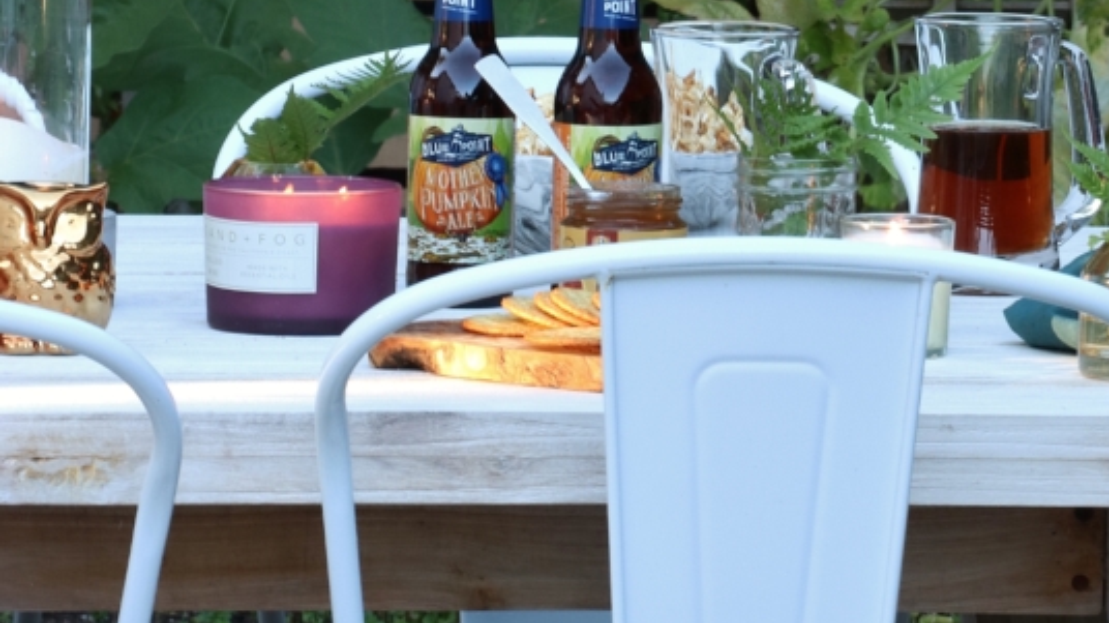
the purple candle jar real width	0.3 ft
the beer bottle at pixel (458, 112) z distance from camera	6.5 ft
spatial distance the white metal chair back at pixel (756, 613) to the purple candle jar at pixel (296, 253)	1.3 ft
